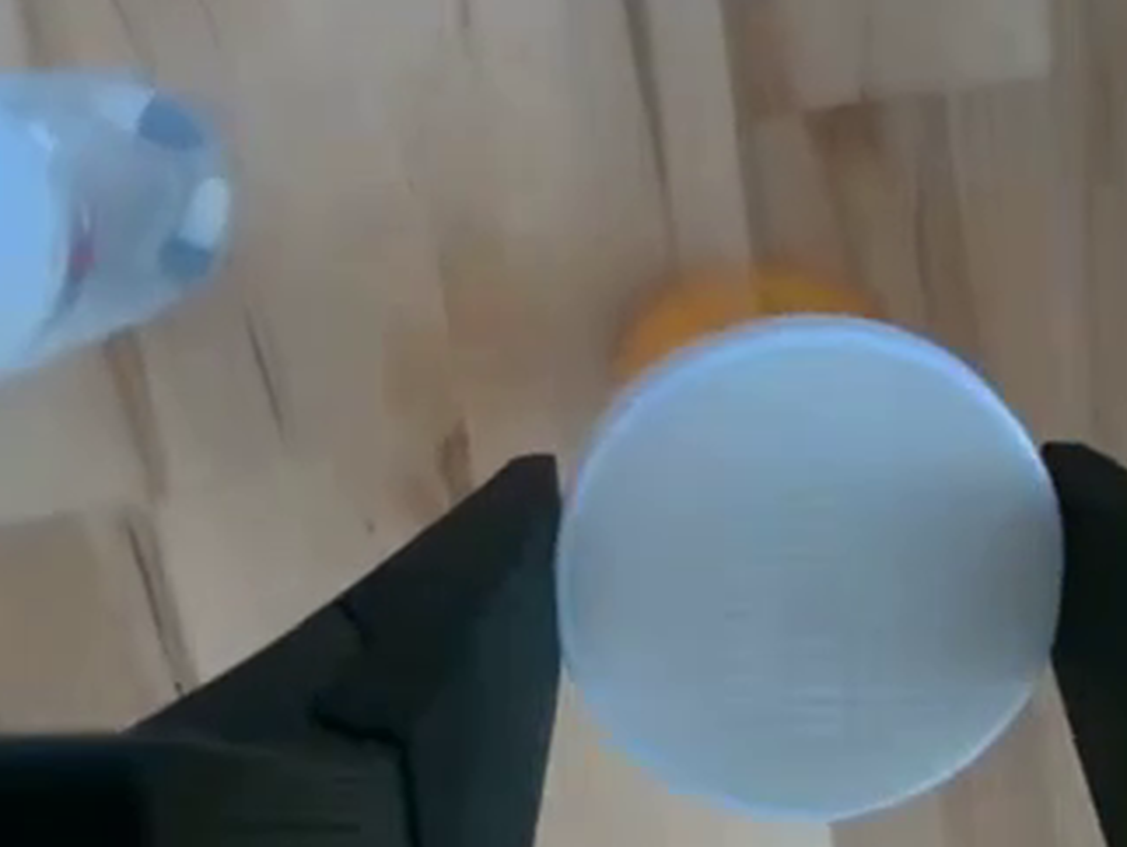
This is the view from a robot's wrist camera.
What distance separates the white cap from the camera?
9.1 cm.
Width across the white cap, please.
4.1 cm.
